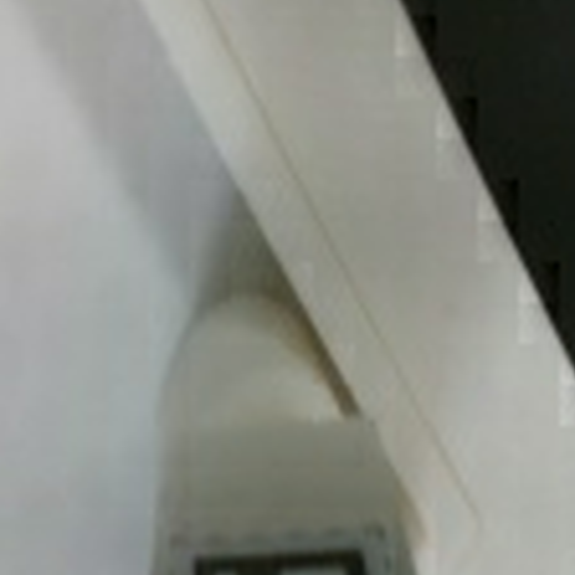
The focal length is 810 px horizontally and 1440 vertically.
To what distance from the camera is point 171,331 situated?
14.3 cm

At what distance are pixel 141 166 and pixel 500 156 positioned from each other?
67mm

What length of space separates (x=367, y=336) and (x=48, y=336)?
5.6 centimetres

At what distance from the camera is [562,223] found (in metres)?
0.16

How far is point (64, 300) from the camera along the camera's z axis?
5.47 inches

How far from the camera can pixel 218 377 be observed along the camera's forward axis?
127 mm

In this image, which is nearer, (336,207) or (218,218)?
(336,207)

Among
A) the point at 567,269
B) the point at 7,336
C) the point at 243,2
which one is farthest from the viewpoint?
the point at 567,269

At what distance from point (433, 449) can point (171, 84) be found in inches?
2.17

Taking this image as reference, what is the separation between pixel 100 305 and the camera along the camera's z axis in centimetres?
14.0

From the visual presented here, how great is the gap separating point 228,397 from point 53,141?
0.04 m

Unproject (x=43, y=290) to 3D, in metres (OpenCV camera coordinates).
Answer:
(-0.042, 0.000, 0.138)

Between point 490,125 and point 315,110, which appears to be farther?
point 490,125

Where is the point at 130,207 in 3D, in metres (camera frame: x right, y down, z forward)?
(-0.027, -0.008, 0.139)

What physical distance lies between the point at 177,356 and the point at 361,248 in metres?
0.04

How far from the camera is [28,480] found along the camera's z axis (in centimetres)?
14.2

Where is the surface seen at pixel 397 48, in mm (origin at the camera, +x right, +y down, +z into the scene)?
(16, -19, 120)

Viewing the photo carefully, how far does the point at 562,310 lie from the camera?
6.40 inches

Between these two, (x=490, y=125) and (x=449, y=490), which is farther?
(x=490, y=125)

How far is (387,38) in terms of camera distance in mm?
119

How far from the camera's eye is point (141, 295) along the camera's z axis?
14.1 cm

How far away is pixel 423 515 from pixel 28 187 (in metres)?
0.07

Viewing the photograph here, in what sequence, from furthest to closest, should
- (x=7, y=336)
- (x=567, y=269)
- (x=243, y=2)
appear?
(x=567, y=269), (x=7, y=336), (x=243, y=2)
